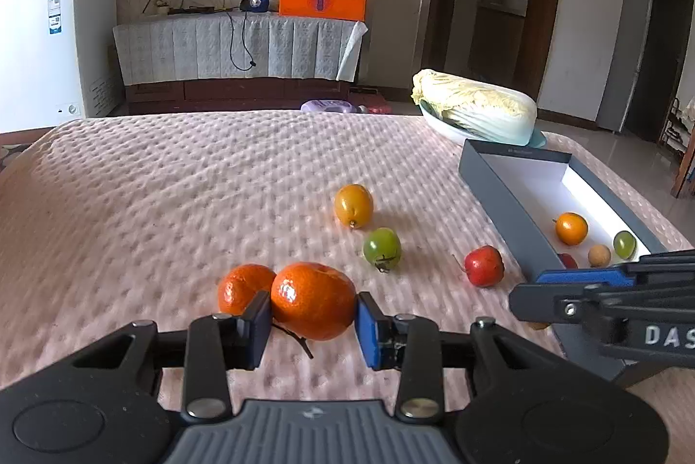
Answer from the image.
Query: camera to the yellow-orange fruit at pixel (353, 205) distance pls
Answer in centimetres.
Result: 28.8 cm
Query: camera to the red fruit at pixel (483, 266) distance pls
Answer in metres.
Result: 0.237 m
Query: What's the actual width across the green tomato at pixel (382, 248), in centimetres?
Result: 2.9 cm
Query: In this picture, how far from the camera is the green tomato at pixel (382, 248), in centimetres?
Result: 25.1 cm
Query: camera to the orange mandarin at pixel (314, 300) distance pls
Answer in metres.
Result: 0.137 m
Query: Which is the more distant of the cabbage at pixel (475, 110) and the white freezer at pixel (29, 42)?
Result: the white freezer
